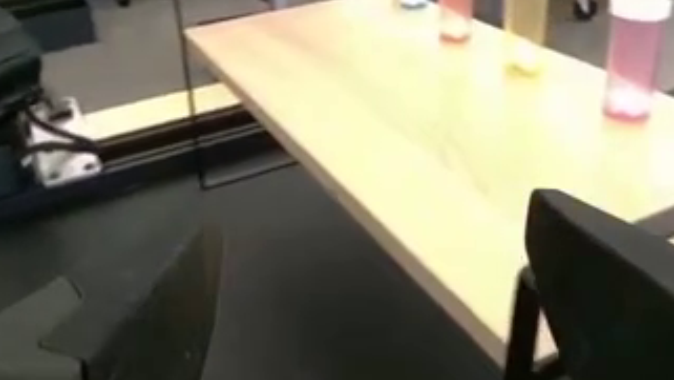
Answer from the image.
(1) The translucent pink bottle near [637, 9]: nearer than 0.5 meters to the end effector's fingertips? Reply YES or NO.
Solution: YES
